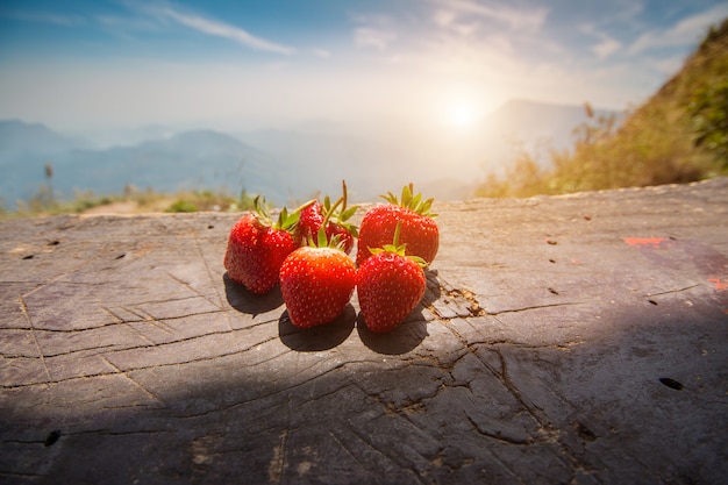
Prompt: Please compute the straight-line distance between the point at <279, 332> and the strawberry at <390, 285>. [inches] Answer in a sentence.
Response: It's about 2 inches.

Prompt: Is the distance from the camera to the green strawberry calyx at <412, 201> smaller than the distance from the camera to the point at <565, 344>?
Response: No

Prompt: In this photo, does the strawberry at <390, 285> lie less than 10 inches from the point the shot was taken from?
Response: Yes

